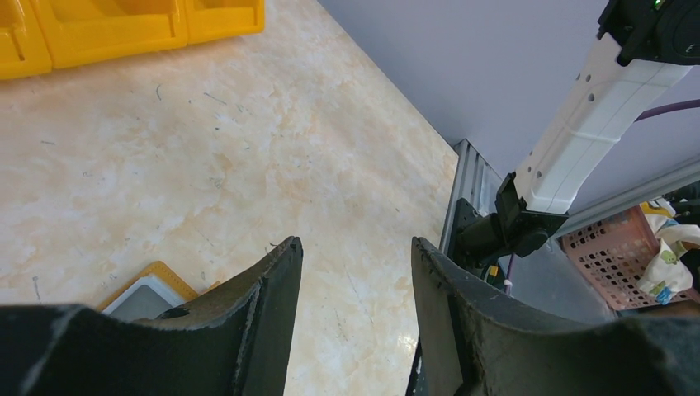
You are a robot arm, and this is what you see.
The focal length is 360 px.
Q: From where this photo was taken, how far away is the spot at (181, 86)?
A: 13.5 inches
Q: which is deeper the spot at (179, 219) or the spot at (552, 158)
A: the spot at (552, 158)
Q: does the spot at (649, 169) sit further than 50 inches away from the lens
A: no
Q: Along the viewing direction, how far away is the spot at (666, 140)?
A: 26.0 inches
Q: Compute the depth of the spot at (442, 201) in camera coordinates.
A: 22.9 inches
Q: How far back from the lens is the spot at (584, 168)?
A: 14.7 inches
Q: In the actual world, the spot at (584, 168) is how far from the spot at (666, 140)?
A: 17.7 inches
